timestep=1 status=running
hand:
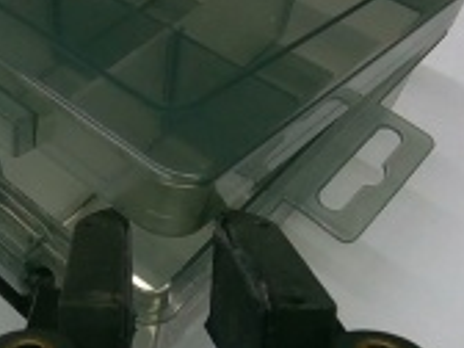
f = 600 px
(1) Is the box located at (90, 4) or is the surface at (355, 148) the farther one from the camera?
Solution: The box located at (90, 4).
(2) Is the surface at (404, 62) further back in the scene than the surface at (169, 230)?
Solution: Yes.
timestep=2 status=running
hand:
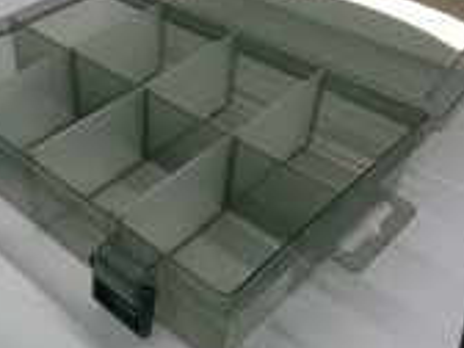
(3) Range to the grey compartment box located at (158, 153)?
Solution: Approximately 27.4 cm.
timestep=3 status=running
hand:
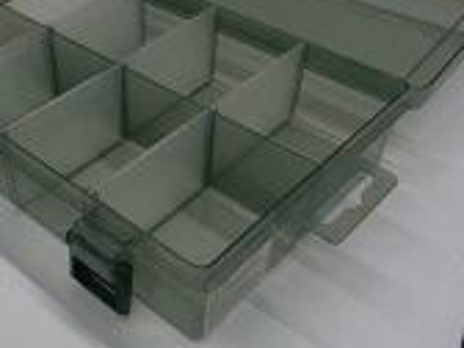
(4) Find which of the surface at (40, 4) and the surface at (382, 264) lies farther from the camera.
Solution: The surface at (40, 4).
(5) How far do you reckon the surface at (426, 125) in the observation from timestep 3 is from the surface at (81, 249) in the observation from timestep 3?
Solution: Approximately 18.2 cm.
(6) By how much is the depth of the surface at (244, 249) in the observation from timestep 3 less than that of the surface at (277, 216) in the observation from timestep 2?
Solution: 5.8 cm.
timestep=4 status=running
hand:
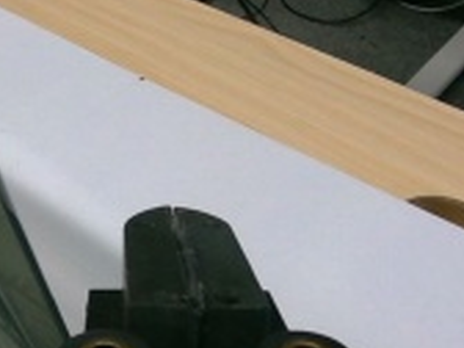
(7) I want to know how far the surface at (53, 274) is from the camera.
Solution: Approximately 20.2 cm.
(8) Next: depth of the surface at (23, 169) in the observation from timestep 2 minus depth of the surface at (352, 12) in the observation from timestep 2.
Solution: Approximately -7.9 cm.
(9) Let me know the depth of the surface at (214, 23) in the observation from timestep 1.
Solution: Approximately 16.7 cm.
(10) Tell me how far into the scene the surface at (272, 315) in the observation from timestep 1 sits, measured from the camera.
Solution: Approximately 7.3 cm.
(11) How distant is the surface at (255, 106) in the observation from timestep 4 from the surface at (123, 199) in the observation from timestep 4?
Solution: Approximately 10.6 cm.
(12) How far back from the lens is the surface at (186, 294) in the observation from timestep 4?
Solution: Approximately 7.7 cm.
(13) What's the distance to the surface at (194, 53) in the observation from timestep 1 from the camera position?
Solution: Approximately 15.8 cm.
